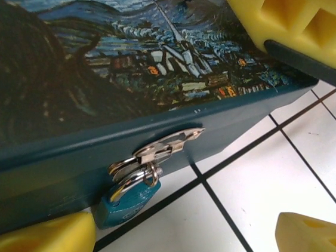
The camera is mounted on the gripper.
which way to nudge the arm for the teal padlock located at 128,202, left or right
left
